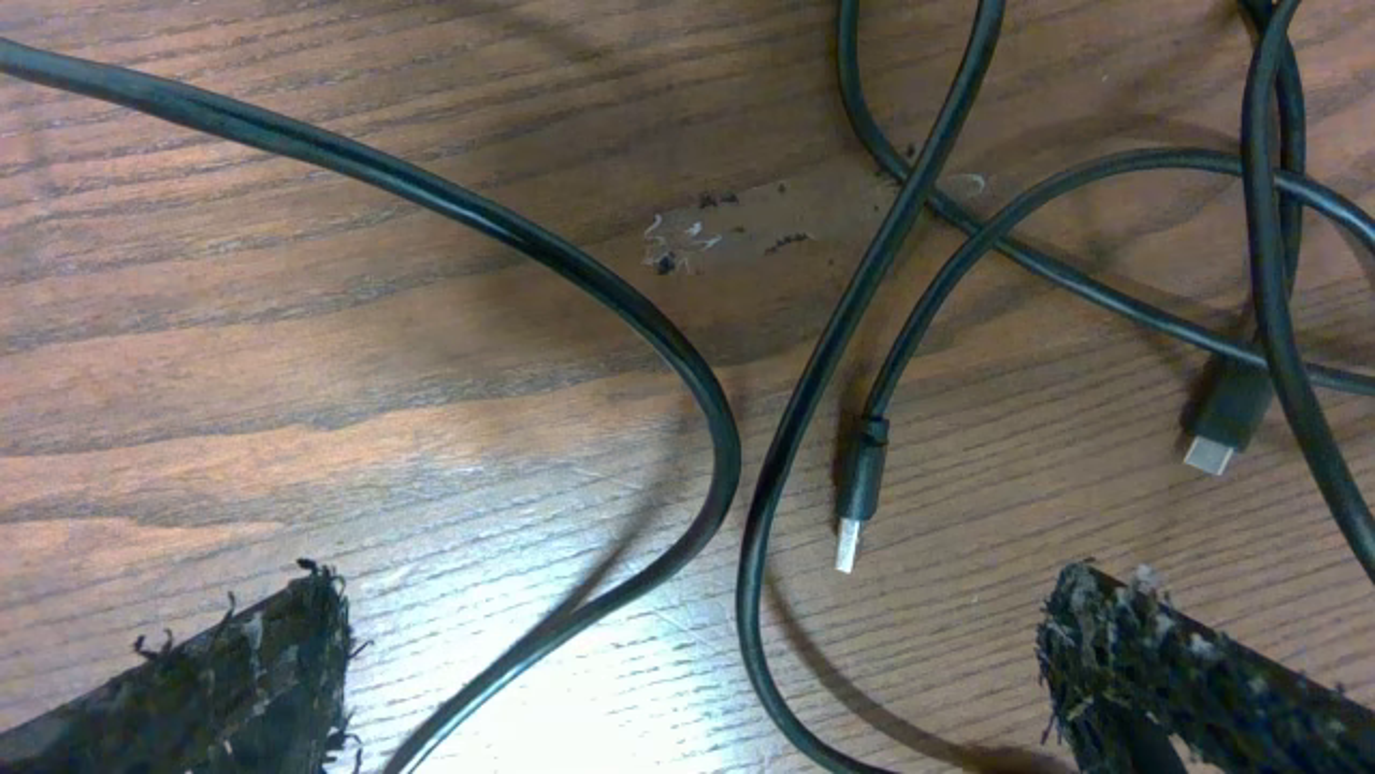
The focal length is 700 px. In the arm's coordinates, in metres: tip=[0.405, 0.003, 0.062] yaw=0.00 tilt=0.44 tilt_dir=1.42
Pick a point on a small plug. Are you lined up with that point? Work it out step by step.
Small plug: at (866, 461)
Where the gripper would land: (661, 533)
Gap right in the image ~ 0.047 m
Gap up in the image ~ 0.018 m
Image right, in the arm's axes = (cos(yaw), sin(yaw)) = (cos(0.00), sin(0.00)) = (1.000, 0.000)
Image up, in the arm's axes = (-sin(yaw), cos(yaw)) = (0.000, 1.000)
Move = gap right * image right + gap up * image up = 0.047 * (1.000, 0.000) + 0.018 * (0.000, 1.000) = (0.047, 0.018) m
Goal = tip + move = (0.405, 0.003) + (0.047, 0.018) = (0.452, 0.021) m
Length of the move = sqrt(0.047**2 + 0.018**2) = 0.050 m
Lined up (within 0.02 m)? 0.050 >= 0.02, so no
